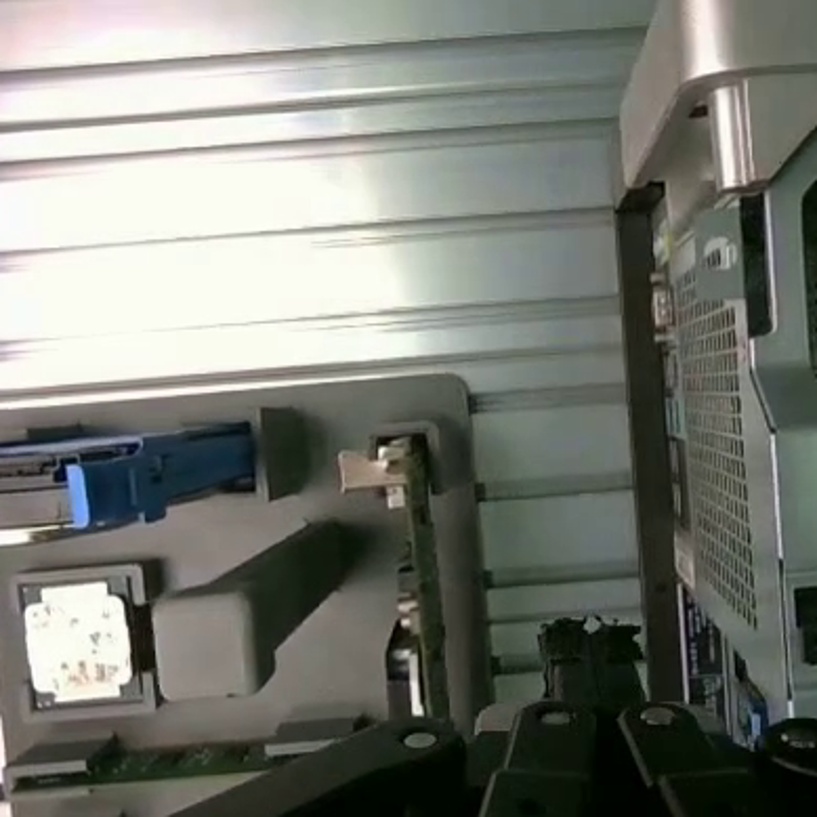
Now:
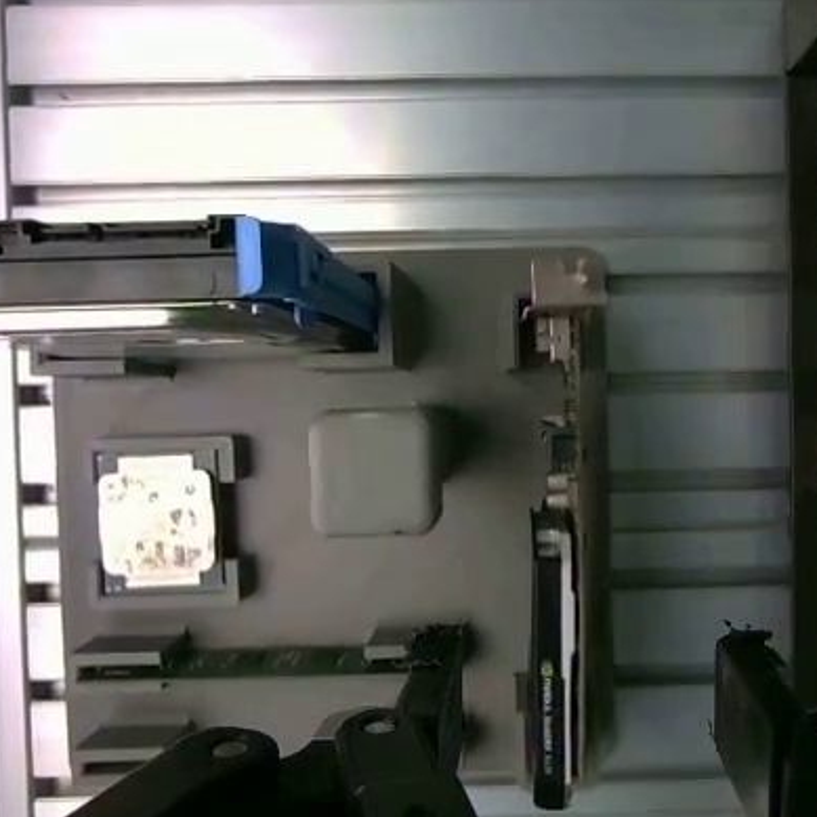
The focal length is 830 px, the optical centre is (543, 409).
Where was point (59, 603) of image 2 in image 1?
[0, 716]
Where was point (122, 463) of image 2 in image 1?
[45, 593]
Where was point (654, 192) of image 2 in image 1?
[508, 319]
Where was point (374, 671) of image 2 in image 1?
[274, 766]
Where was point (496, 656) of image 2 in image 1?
hidden
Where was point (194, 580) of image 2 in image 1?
[114, 693]
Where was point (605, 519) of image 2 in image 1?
[481, 614]
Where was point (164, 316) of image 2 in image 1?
[25, 535]
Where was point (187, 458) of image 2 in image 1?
[102, 586]
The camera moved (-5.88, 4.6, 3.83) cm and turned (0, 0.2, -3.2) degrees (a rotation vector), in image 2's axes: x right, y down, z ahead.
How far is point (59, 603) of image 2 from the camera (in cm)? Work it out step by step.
Same point in image 1: (0, 716)
Lens distortion: too large to triangulate
Estimated depth: about 32.3 cm
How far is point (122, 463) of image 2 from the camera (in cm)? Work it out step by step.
Same point in image 1: (45, 593)
Lens distortion: small
Corrected for the turn = (45, 593) rotated by (0, -0.2, 3.2) degrees = (32, 565)
Shift in y = 565 - 463 = 102 px
Pixels from centre = 565 - 409 = 156 px
Depth = (focal length * move down - pixels from centre * move ahead) / shift = (830 * 4.6 - 156 * 3.83) / 102 = (3818 - 597.48) / 102 = 3220.52 / 102 = 31.6 cm
